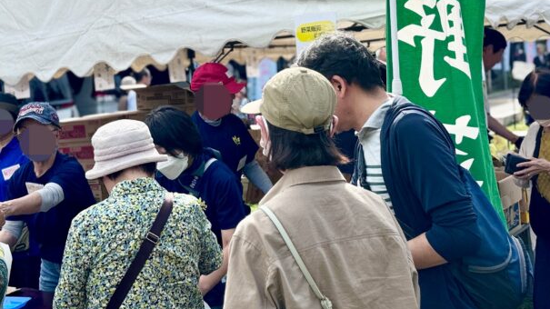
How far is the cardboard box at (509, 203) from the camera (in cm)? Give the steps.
Opposite edges: (502, 171), (514, 231)
True size ≈ 39.9 cm
Size in the image = √((514 - 502)² + (231 - 171)²) = 61 px
Focal length ≈ 720 px
Depth = focal length · true size / size in the image = 720 · 39.9 / 61 = 471.0 cm
